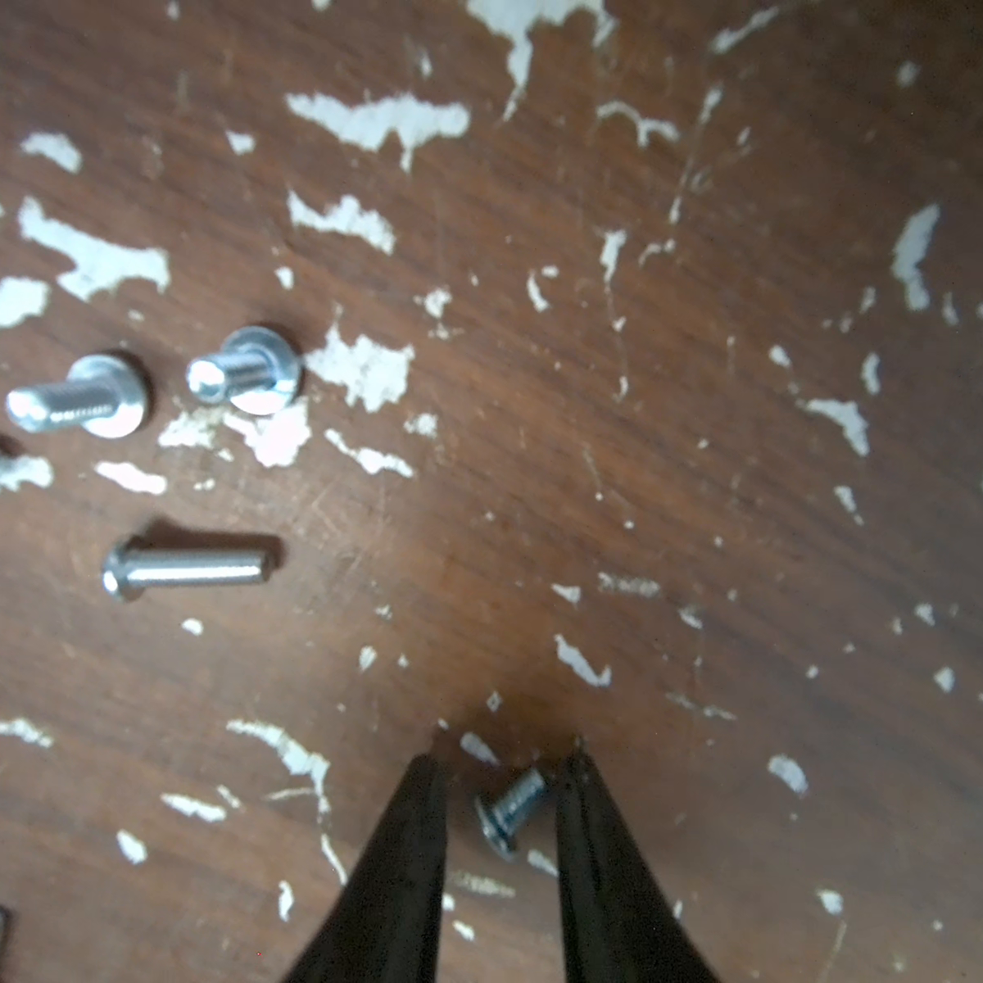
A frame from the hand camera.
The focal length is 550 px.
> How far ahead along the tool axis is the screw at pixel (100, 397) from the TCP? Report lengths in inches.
0.5 in.
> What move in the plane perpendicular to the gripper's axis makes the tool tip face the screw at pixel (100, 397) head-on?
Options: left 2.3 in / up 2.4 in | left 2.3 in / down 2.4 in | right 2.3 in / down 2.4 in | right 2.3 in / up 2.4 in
left 2.3 in / up 2.4 in
